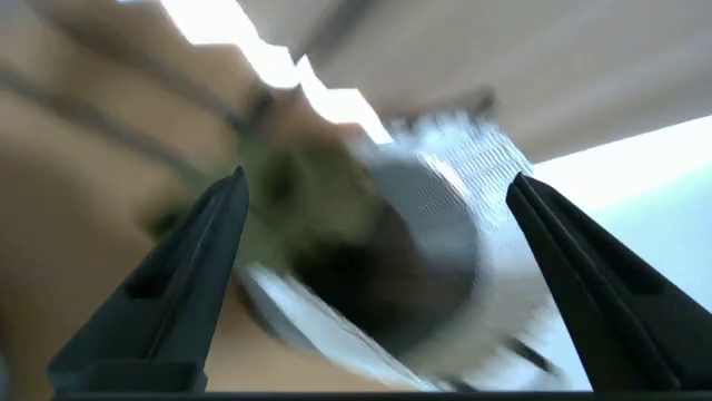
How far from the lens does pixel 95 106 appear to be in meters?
0.593

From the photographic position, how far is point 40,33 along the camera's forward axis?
0.554m

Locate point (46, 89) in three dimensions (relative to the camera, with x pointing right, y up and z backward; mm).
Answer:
(-479, 171, -552)

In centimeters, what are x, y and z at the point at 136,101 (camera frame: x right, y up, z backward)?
(-38.3, 17.2, -62.7)

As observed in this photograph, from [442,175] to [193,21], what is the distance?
21.94 inches

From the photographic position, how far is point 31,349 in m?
0.487

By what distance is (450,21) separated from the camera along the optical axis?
29.94 inches

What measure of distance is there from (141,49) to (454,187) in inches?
23.64

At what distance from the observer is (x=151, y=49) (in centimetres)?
64.9

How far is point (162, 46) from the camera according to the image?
26.19 inches

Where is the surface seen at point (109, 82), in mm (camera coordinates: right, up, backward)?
(-407, 194, -593)

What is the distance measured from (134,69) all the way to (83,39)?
7.8cm

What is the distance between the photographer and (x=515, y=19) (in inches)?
28.25

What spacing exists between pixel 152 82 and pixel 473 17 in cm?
63.9

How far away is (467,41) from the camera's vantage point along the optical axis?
2.623 feet

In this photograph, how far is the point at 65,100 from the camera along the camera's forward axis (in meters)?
0.566
